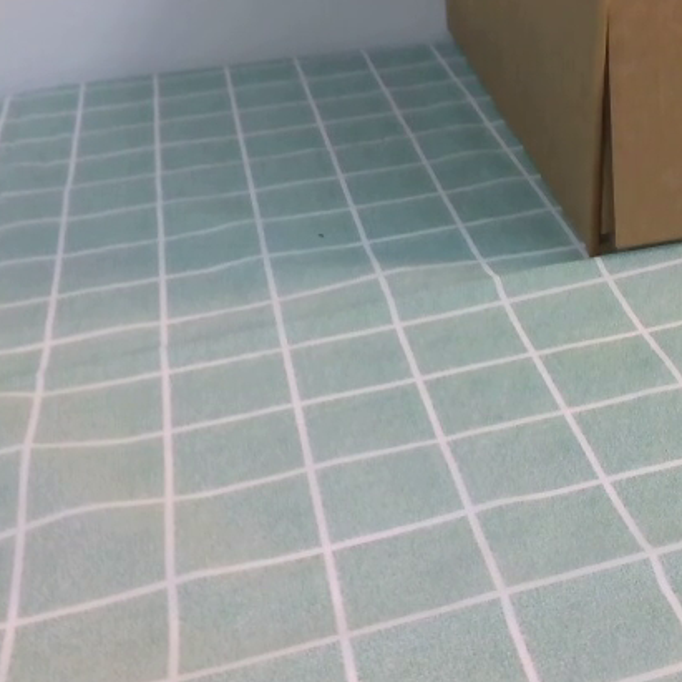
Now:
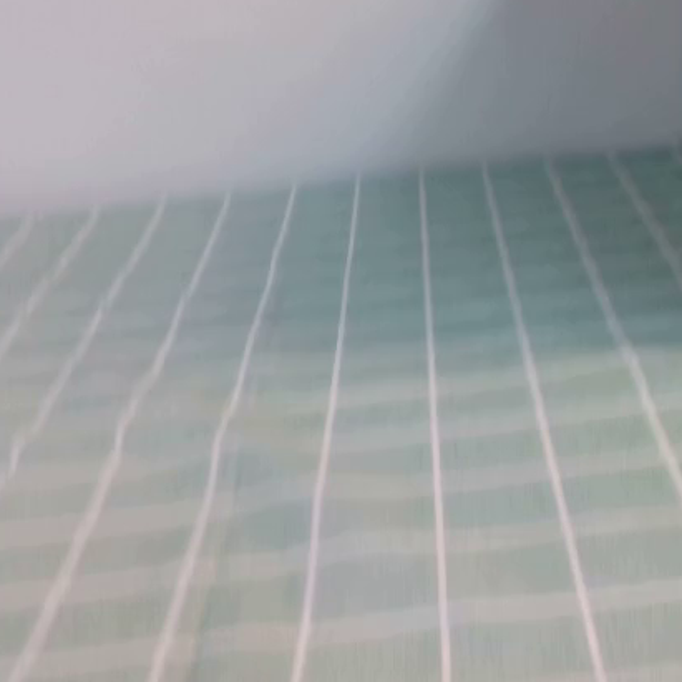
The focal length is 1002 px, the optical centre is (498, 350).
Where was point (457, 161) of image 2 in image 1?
[195, 62]
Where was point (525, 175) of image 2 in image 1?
[271, 75]
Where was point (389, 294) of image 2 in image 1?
[115, 219]
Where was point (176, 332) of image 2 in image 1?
out of view
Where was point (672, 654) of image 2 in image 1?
[416, 593]
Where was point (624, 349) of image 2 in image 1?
[375, 266]
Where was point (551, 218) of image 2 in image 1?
[300, 123]
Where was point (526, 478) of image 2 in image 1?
[267, 418]
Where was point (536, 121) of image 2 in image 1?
[280, 15]
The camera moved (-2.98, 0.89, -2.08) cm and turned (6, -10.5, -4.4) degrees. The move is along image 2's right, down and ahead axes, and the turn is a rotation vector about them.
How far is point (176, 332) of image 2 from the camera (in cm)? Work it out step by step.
Same point in image 1: out of view, so can't triangulate
Depth ≈ 51.3 cm
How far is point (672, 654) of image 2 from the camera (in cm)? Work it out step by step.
Same point in image 1: (416, 593)
Lens distortion: small
Corrected for the turn = (416, 593) rotated by (-6, 10.5, 4.4) degrees = (577, 707)
Disparity in x = 577 - 672 = -95 px
Pixels from centre = 577 - 498 = 79 px
Depth = (focal length · move right - pixels from centre · move ahead) / disparity = (1002 · (-2.98) - 79 · (-2.08)) / (-95) = (-2985.96 - (-164.32)) / (-95) = -2821.64 / (-95) = 29.7 cm
